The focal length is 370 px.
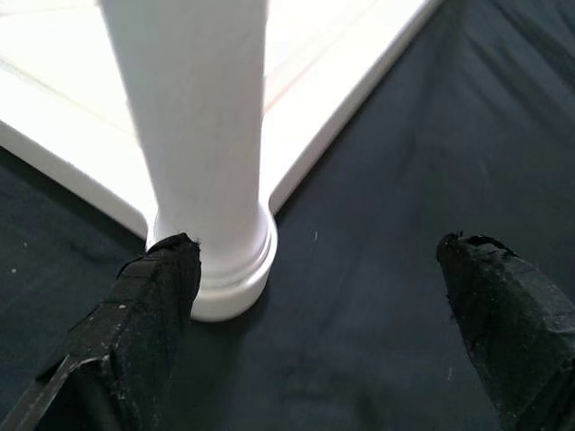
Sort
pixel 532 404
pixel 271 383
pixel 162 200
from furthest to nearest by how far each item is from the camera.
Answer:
pixel 271 383 > pixel 162 200 > pixel 532 404

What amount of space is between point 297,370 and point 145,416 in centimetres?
10.3

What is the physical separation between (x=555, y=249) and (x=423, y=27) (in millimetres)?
260

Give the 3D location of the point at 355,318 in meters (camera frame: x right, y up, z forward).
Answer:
(0.033, -0.050, 0.178)

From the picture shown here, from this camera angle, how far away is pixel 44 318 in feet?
0.512

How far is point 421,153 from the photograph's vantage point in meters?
0.259

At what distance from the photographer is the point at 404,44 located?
0.333 m

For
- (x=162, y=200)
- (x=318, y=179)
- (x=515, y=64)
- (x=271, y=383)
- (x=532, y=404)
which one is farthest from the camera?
(x=515, y=64)

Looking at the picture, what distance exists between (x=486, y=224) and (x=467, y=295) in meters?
0.167

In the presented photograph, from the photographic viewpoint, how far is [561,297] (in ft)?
0.229

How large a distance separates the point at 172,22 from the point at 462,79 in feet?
1.071

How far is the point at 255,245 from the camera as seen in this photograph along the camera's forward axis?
0.154 meters

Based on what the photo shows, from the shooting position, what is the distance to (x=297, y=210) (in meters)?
0.209

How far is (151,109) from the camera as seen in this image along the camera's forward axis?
87 mm

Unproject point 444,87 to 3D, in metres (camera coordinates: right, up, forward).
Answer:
(0.137, 0.111, 0.316)

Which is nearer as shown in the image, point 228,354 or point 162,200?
point 162,200

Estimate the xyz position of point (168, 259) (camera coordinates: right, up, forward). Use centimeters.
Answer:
(-2.8, -1.0, 8.5)

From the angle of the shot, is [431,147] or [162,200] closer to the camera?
[162,200]

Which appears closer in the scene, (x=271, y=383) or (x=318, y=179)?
(x=271, y=383)

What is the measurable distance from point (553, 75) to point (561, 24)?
0.127 metres

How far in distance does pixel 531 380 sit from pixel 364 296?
12.0 cm

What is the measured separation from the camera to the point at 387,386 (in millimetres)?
163

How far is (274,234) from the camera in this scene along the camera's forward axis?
6.73 inches
